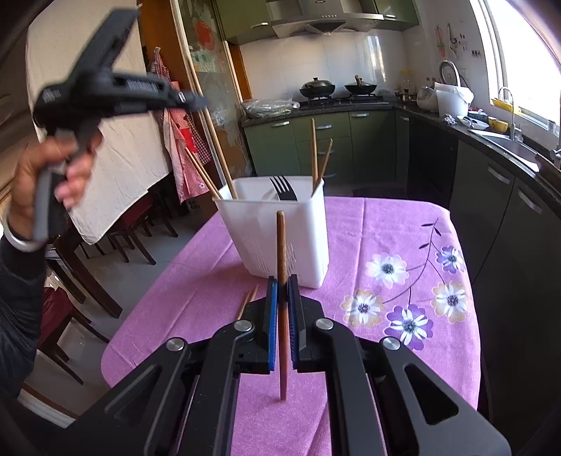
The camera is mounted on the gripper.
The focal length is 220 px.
- Depth estimate for the black fork located at <282, 188>, please.
[A] 13.7cm
[B] 29.4cm
- B
- What's the range from the camera to the white utensil holder located at <257, 236>?
[A] 13.9cm
[B] 60.7cm
[C] 6.7cm
[D] 29.1cm
- D
- How far from the camera would you say the pink flowered tablecloth located at <403, 246> is?
[A] 59.8cm
[B] 104.5cm
[C] 19.6cm
[D] 34.2cm
- D
